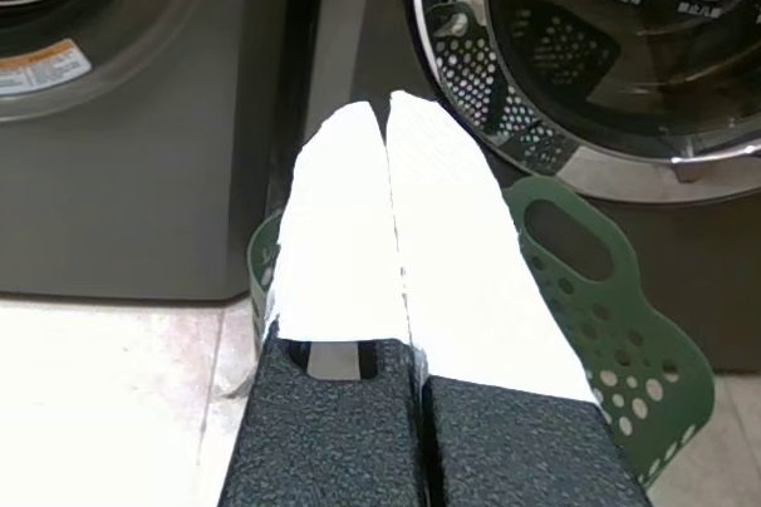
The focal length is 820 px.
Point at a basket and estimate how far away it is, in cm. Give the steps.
Pixel: (614, 330)
Edge pixels: (549, 179), (683, 445)
Size in pixels = sqrt((683 - 549)^2 + (445 - 179)^2) = 298 px
Actual size: about 26.1 cm
Distance = focal length * actual size / size in pixels = 820 * 26.1 / 298 = 71.8 cm
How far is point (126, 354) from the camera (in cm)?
101.3
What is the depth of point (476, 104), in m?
0.812
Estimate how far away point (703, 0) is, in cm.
74.2
